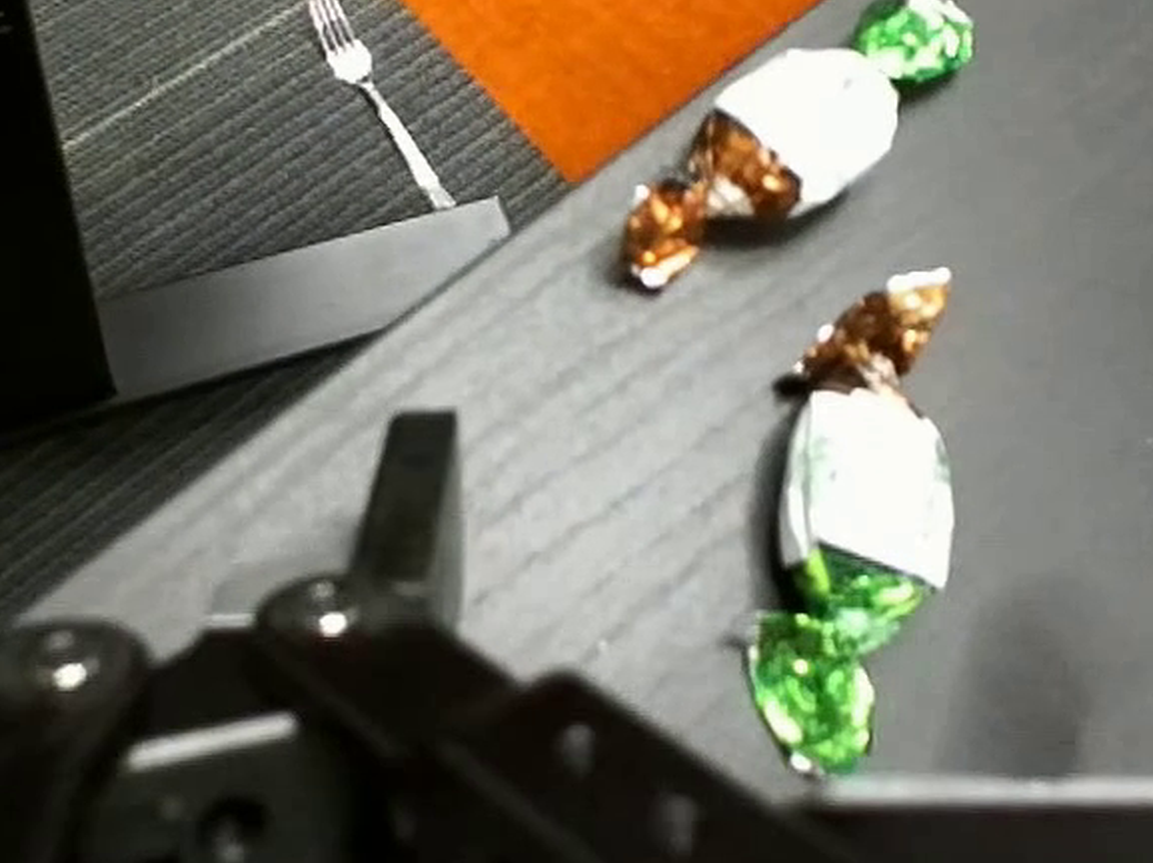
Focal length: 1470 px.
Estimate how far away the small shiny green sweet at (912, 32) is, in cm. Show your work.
Real span: about 1.6 cm
Edges: (875, 0), (956, 69)
Span in the image = sqrt((956 - 875)^2 + (69 - 0)^2) = 106 px
Depth = focal length * real span / span in the image = 1470 * 1.6 / 106 = 22.2 cm
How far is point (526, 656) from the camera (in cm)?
17.3
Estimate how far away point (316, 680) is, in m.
0.107
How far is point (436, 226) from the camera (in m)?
0.957
